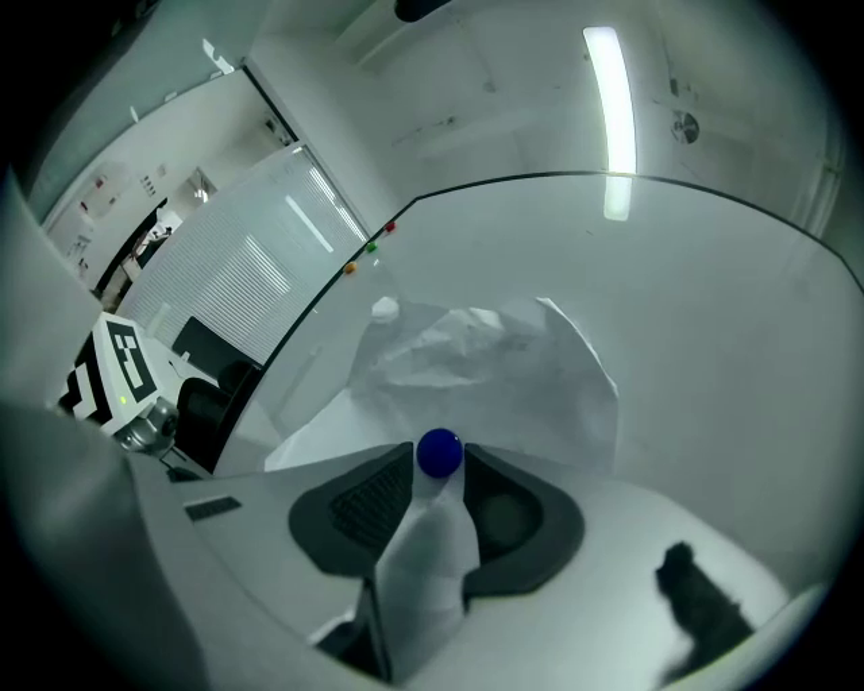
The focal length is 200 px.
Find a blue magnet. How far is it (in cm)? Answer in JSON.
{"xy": [439, 454], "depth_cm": 10.8}
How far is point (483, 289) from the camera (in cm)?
19.3
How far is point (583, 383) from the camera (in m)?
0.104
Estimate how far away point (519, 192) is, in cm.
31.1
